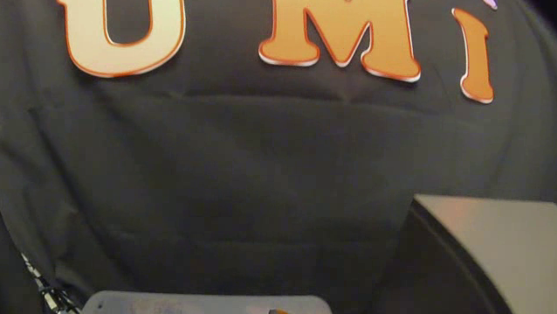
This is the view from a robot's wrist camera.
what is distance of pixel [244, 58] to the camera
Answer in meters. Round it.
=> About 0.52 m.
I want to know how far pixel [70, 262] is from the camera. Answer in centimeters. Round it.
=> About 61 cm.
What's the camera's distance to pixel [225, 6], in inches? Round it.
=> About 19 in.
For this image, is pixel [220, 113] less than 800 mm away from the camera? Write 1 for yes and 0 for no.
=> 1
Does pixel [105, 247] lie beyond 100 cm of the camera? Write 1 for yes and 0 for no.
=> 0
